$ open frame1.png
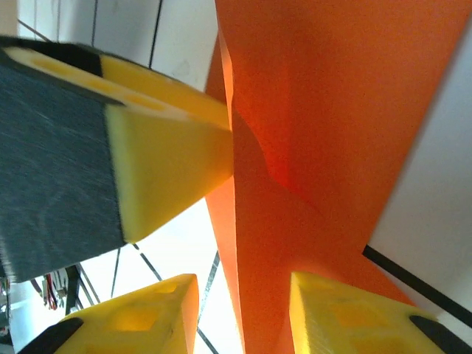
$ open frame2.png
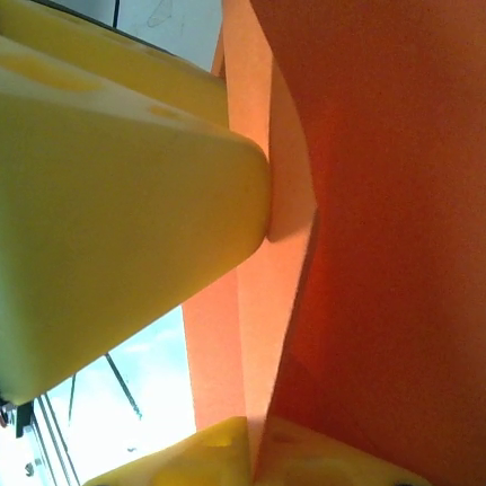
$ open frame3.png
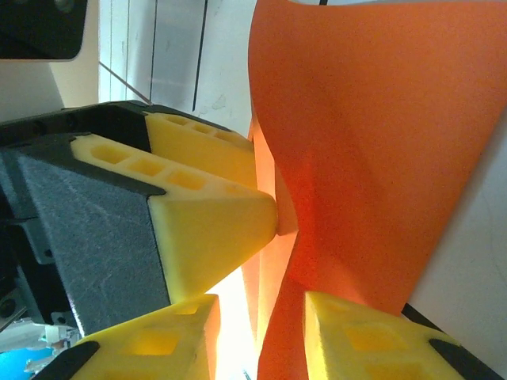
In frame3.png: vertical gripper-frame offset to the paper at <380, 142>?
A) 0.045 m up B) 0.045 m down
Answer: A
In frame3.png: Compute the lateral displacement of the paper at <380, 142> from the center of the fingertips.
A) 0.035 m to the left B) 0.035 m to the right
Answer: B
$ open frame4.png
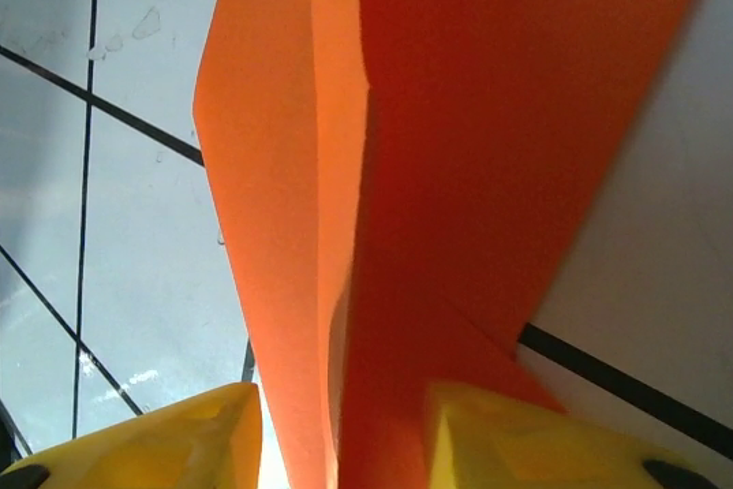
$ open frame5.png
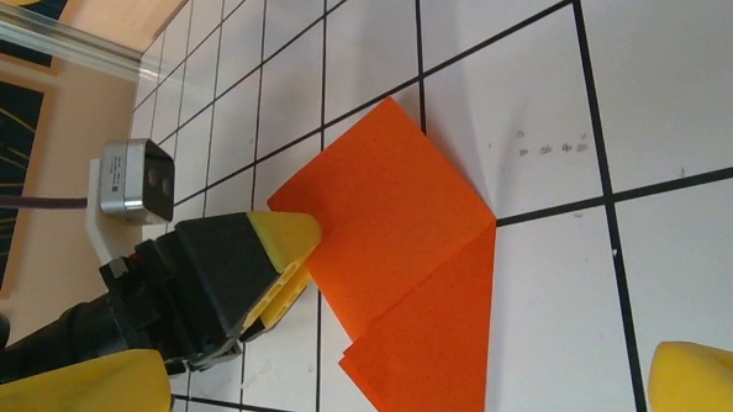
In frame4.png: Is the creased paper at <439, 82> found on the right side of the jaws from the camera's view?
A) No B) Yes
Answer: B
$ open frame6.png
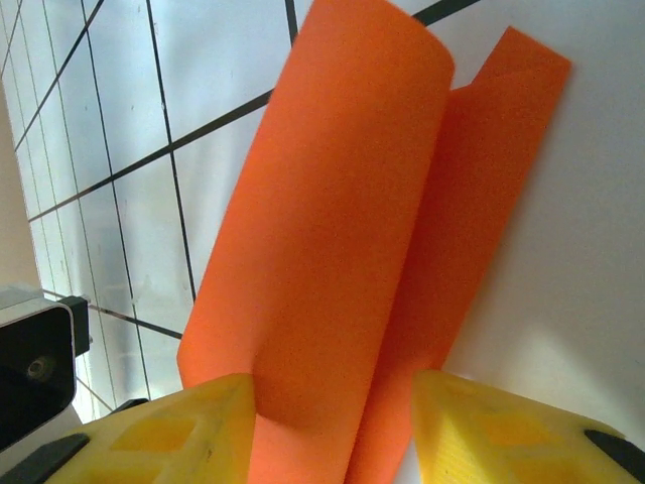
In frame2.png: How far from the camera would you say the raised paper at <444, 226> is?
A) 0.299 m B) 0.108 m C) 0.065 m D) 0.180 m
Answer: C
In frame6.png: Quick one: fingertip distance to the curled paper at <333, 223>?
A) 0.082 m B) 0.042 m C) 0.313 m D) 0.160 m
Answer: B
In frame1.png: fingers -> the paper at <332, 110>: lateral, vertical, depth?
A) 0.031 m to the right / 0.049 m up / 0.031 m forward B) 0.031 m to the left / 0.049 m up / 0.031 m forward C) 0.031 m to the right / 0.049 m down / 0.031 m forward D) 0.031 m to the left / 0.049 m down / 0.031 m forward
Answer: A
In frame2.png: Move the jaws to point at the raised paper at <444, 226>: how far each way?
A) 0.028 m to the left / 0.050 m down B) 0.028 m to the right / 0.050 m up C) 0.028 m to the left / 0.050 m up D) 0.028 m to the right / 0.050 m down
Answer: B
